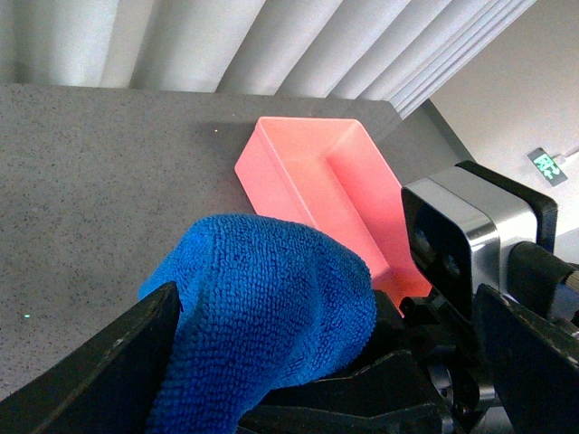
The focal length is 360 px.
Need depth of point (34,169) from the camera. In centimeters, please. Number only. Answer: 39.5
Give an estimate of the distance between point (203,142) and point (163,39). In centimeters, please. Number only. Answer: 15.4
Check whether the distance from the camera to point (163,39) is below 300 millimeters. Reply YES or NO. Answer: NO
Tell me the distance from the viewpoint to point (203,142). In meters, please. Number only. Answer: 0.566
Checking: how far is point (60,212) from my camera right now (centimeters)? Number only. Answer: 38.6
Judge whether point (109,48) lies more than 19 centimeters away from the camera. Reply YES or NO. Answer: YES
